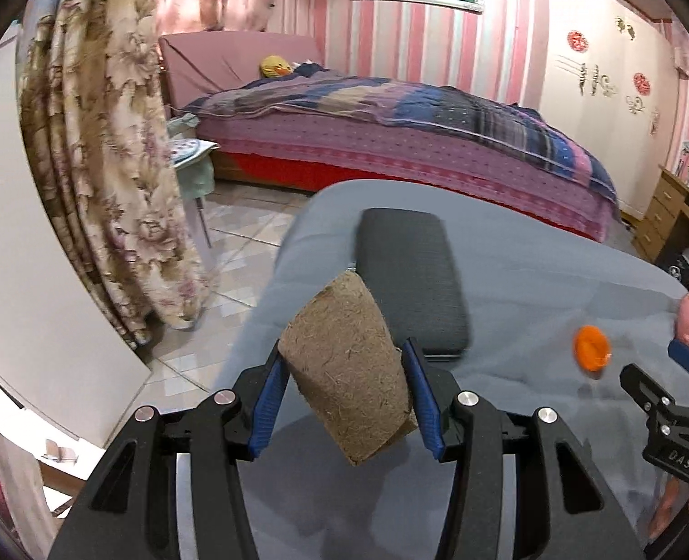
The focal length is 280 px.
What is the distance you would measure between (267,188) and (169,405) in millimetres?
1184

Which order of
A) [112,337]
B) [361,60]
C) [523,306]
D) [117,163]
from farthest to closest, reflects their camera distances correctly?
1. [361,60]
2. [112,337]
3. [117,163]
4. [523,306]

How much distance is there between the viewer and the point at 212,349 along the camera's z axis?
28.21 inches

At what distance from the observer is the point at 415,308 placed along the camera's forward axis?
0.611ft

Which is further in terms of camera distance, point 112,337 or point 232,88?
point 232,88

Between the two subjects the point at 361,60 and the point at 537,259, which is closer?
the point at 537,259

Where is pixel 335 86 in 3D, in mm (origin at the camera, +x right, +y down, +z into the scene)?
(-48, -1022, 1235)

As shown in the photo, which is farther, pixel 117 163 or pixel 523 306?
pixel 117 163

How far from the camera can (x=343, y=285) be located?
106 mm

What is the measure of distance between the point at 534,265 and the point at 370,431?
24.0 cm

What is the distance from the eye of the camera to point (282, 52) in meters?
1.825

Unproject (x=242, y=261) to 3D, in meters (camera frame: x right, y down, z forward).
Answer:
(-0.381, -0.067, 1.001)

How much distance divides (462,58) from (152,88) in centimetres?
283.6

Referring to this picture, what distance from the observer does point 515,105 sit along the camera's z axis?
6.609 ft

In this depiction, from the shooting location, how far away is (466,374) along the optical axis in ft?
0.501

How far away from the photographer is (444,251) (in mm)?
227

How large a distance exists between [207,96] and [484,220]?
1778 millimetres

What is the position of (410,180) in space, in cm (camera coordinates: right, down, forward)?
(26.4, -39.9, 106.0)

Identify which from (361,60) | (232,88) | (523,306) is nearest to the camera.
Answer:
(523,306)

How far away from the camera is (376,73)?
2350 mm

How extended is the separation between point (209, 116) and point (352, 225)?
1.365 m

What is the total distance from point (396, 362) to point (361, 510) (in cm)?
8.3

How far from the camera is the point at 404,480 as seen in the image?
0.114 metres
